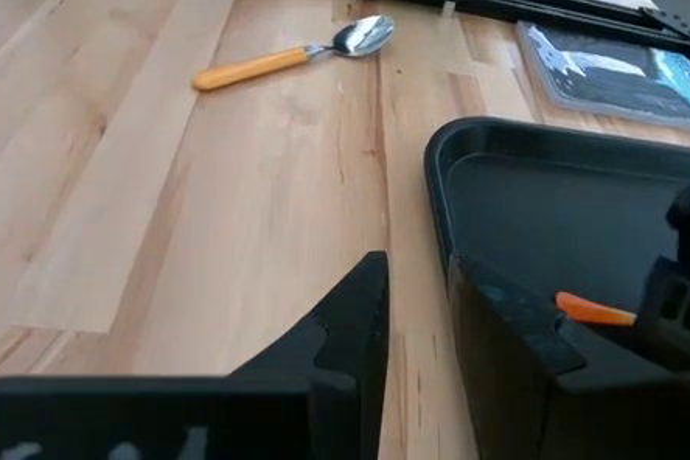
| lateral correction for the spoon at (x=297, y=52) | left |
